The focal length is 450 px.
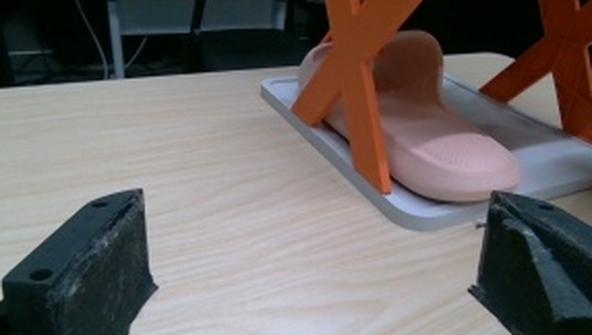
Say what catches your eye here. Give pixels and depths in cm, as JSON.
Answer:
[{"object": "grey base tray", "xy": [553, 168], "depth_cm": 37.1}]

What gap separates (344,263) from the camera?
0.859 feet

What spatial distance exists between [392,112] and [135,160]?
0.204 meters

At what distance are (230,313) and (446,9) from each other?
4.650 ft

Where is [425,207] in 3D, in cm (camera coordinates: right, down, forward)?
(8.5, 2.7, 30.1)

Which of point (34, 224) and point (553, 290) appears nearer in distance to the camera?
point (553, 290)

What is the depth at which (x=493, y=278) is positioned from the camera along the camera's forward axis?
95 mm

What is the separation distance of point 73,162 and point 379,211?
225mm

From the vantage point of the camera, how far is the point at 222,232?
0.273 metres

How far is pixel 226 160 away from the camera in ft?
1.147

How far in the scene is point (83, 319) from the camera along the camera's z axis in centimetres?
6.4

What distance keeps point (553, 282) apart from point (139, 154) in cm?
31.6

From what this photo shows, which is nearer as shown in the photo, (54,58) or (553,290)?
(553,290)

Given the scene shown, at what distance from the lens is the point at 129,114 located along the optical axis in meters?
0.402

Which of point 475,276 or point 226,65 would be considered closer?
point 475,276

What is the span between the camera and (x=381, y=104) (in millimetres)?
385

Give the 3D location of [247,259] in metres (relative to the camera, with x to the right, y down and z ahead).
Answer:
(-0.028, 0.053, 0.255)

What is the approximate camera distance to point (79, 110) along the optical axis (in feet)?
1.314
